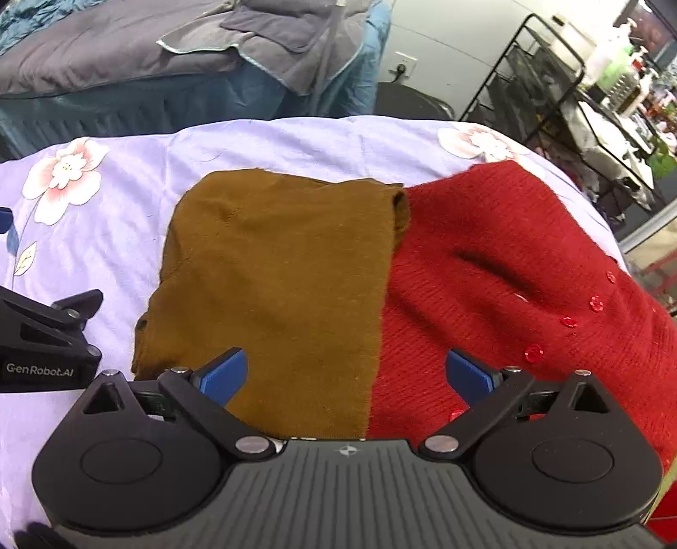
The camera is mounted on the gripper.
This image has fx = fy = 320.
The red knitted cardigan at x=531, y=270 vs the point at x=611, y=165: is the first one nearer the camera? yes
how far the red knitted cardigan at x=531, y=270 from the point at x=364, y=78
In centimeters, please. roughly 57 centimeters
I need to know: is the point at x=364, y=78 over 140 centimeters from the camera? no
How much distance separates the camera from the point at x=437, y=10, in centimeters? About 80 centimeters.
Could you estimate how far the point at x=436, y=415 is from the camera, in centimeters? 23 centimeters.
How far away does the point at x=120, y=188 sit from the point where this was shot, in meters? About 0.31 meters.
